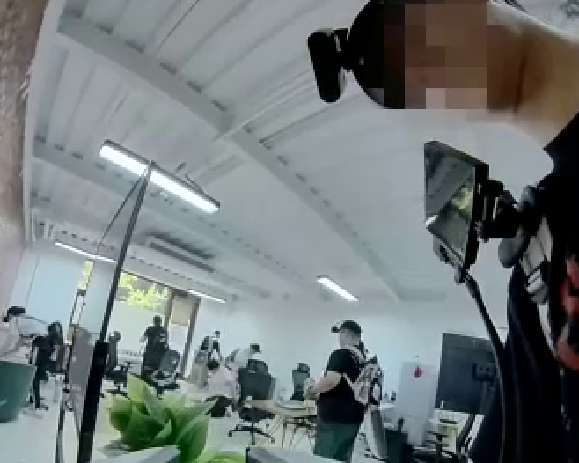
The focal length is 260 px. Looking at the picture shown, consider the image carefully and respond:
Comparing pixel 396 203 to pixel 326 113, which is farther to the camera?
pixel 396 203

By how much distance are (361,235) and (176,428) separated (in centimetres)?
360.3

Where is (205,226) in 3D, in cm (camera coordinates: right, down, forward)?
(-120.9, -11.2, 380.0)

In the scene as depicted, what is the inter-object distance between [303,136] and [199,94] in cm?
89.7

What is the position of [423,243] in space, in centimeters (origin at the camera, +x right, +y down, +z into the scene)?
(180.6, 9.6, 358.5)

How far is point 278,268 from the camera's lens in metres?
4.828

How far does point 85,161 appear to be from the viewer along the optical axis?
2667mm

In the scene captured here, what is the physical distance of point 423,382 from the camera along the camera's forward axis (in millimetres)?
3479

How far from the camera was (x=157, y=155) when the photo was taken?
263.5 centimetres

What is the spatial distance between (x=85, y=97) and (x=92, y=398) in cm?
251.5

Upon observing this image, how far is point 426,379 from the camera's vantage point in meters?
3.484

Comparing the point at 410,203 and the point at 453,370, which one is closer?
the point at 453,370

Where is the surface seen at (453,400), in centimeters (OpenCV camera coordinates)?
(160.7, 142.1, 200.2)

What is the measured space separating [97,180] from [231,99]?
1927 millimetres

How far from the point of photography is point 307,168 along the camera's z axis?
2.707 m

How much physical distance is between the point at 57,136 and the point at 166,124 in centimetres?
132.2

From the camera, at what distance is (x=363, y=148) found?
2404 millimetres

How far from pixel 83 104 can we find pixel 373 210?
122.15 inches

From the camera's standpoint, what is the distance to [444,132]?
2.101 m

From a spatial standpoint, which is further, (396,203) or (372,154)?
(396,203)

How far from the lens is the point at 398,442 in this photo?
2.961 m
